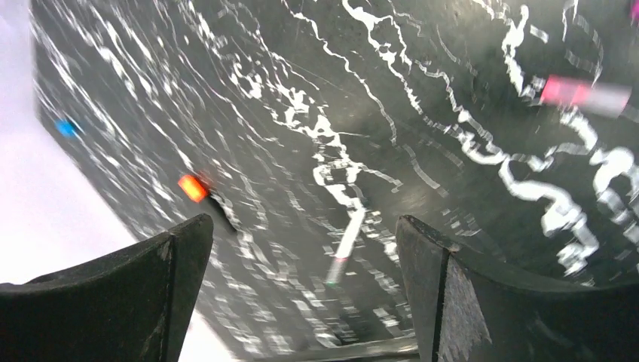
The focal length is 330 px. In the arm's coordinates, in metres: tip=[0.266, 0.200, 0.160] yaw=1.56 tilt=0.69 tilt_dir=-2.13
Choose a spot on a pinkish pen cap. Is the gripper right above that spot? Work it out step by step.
Pinkish pen cap: at (600, 98)
Going straight down, the gripper lands at: (417, 127)
Error right in the picture ≈ 0.102 m
Error up in the picture ≈ 0.040 m
Picture right, in the arm's axes = (cos(yaw), sin(yaw)) = (cos(1.56), sin(1.56)) = (0.011, 1.000)
Picture up, in the arm's axes = (-sin(yaw), cos(yaw)) = (-1.000, 0.011)
Move = error right * picture right + error up * picture up = 0.102 * (0.011, 1.000) + 0.040 * (-1.000, 0.011) = (-0.039, 0.102) m
Target = tip + move = (0.266, 0.200) + (-0.039, 0.102) = (0.227, 0.302) m
Length of the move = sqrt((-0.039)^2 + 0.102^2) = 0.109 m
Lined up (within 0.02 m)? 0.109 >= 0.02, so no
